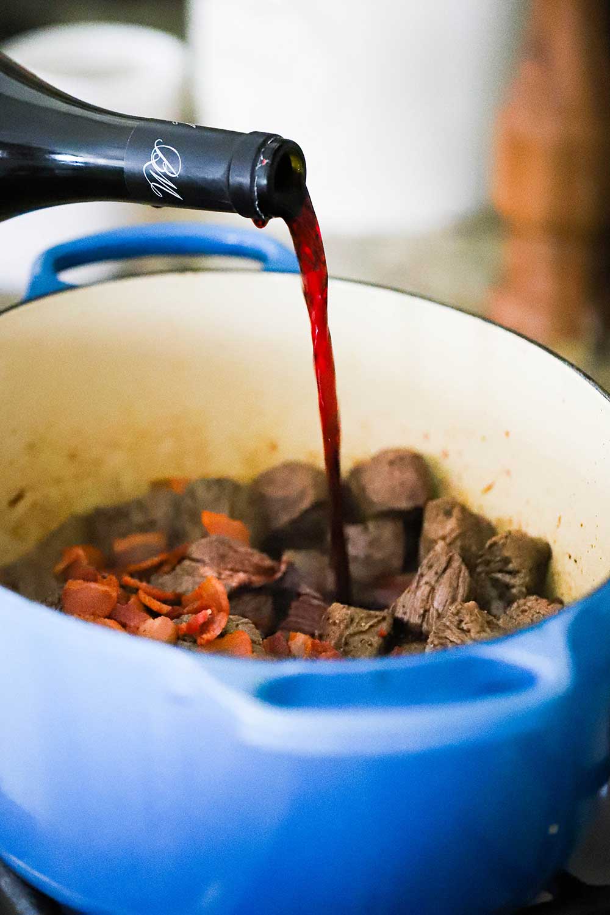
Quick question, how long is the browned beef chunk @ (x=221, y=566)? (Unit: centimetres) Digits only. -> 5.6
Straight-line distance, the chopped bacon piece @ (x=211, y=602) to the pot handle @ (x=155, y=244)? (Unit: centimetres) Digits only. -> 16.8
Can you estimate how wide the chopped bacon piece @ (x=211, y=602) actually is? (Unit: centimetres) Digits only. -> 1.7
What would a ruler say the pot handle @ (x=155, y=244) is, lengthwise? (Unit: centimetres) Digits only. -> 10.9
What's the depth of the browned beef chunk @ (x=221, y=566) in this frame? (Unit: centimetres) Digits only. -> 64.1
